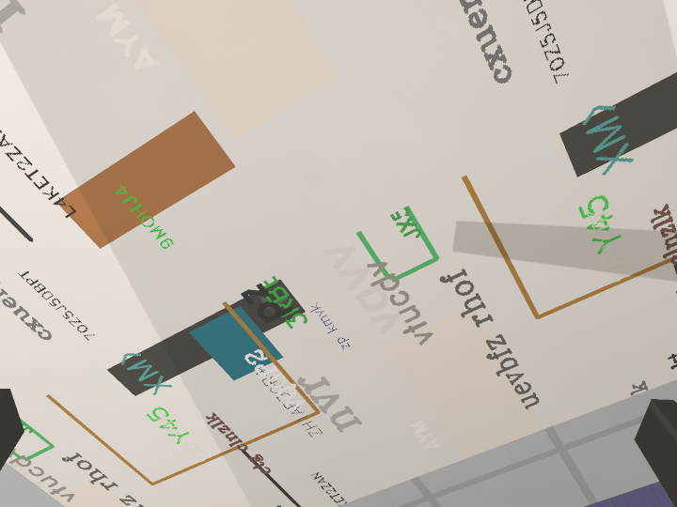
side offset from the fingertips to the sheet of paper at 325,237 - Left 2mm.
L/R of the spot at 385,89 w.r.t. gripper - Right.
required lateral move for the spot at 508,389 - Right.
